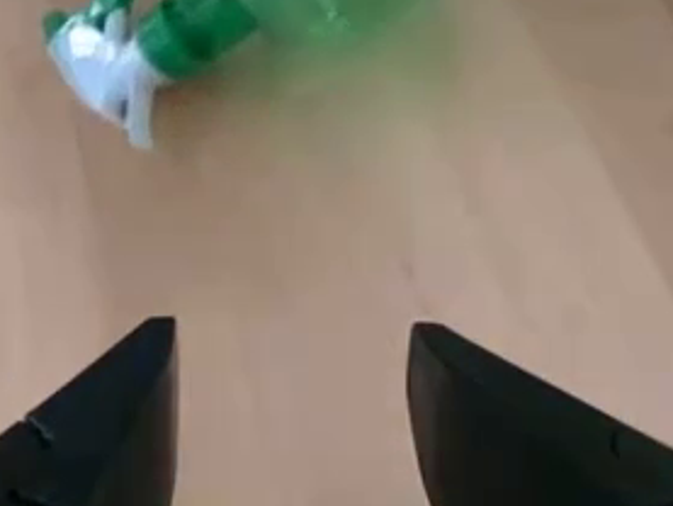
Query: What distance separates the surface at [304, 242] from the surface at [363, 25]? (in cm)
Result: I get 8.7 centimeters.
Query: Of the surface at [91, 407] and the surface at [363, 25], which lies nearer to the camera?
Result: It's the surface at [91, 407].
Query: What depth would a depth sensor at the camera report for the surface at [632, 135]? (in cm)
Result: Estimated at 28.4 centimeters.
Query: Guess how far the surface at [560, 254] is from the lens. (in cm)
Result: I'd estimate 27.4 centimeters.
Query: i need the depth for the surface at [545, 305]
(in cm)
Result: About 26.9 centimeters.
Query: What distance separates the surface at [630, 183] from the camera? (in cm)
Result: The depth is 27.9 centimeters.
